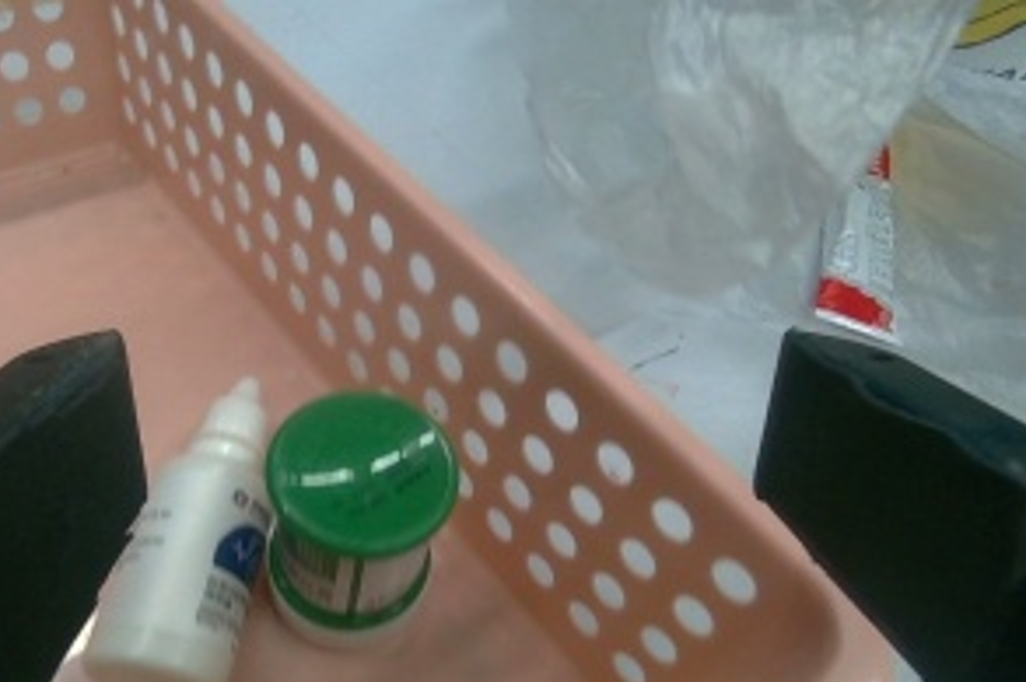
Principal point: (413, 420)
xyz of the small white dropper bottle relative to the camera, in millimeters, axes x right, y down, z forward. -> (-49, 29, 163)
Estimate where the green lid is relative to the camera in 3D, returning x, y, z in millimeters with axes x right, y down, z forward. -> (-11, 17, 150)
